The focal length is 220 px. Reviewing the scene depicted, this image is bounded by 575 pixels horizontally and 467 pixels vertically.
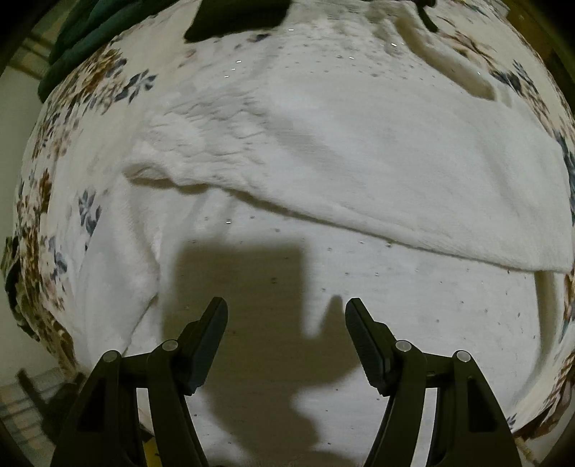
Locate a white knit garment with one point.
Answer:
(323, 151)

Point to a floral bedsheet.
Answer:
[93,93]

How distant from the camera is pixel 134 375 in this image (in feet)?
0.181
